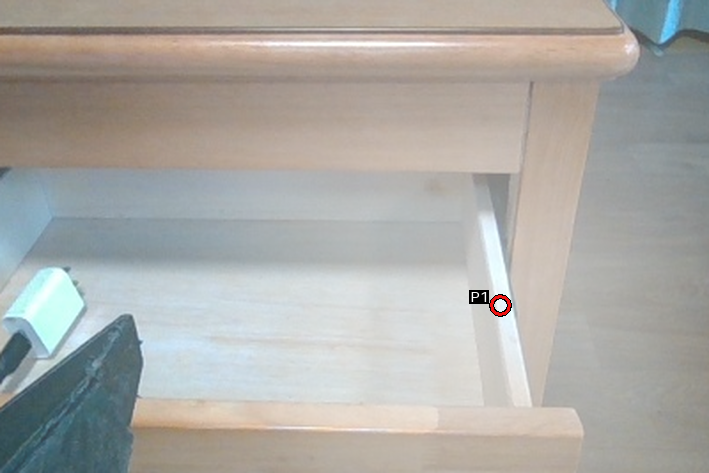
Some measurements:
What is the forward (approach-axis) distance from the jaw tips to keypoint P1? Around 8.6 in to go.
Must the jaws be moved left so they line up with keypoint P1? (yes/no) No.
